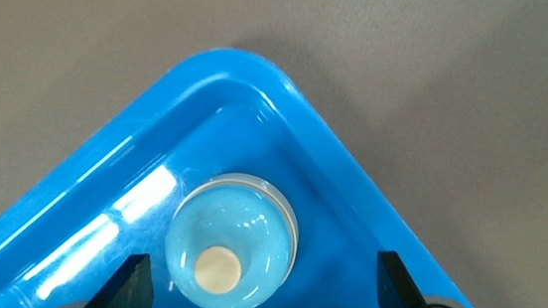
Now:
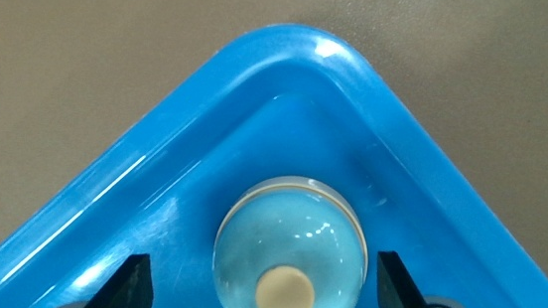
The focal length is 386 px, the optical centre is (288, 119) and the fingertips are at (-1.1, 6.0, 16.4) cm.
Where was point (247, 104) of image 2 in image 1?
[199, 112]
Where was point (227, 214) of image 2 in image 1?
[182, 202]
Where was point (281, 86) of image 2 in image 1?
[225, 99]
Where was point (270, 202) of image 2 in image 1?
[215, 193]
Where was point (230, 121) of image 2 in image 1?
[185, 126]
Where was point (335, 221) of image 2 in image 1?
[268, 212]
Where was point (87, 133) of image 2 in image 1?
[67, 132]
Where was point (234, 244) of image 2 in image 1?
[182, 227]
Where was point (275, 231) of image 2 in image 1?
[215, 218]
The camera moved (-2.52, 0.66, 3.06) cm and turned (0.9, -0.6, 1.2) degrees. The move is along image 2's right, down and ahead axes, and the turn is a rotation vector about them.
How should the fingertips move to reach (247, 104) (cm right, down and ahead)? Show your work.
In image 1: (199, 112)
Lens distortion: small
With the camera's turn undone = (199, 112) rotated by (-0.9, 0.6, -1.2) degrees = (203, 120)
Disparity in x = 203 − 247 = -44 px
Pixels from centre = 203 − 288 = -85 px
Depth = (focal length × move right − pixels from centre × move ahead) / disparity = (386 × (-2.52) − (-85) × 3.06) / (-44) = (-972.72 − (-260.1)) / (-44) = -712.62 / (-44) = 16.2 cm
Right of the camera = (x − centre x) × depth / focal length = (247 − 288) × 16.2 / 386 = -1.7 cm
Down from the camera = (y − centre y) × depth / focal length = (104 − 119) × 16.2 / 386 = -0.6 cm
Offset = (right, down, depth) − fingertips = (-1.7, -0.6, 16.2) − (-1.1, 6.0, 16.4) = (-0.6, -6.6, -0.2) cm
Is that point where the fingertips would close? no
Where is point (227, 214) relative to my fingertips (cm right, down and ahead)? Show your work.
In image 1: (182, 202)
Lens distortion: small
With the camera's turn undone = (182, 202) rotated by (-0.9, 0.6, -1.2) degrees = (188, 210)
Disparity in x = 188 − 227 = -39 px
Pixels from centre = 188 − 288 = -100 px
Depth = (focal length × move right − pixels from centre × move ahead) / disparity = (386 × (-2.52) − (-100) × 3.06) / (-39) = (-972.72 − (-306)) / (-39) = -666.72 / (-39) = 17.1 cm
Right of the camera = (x − centre x) × depth / focal length = (227 − 288) × 17.1 / 386 = -2.7 cm
Down from the camera = (y − centre y) × depth / focal length = (214 − 119) × 17.1 / 386 = 4.2 cm
Offset = (right, down, depth) − fingertips = (-2.7, 4.2, 17.1) − (-1.1, 6.0, 16.4) = (-1.6, -1.8, 0.7) cm
Is that point where the fingertips would close? maybe
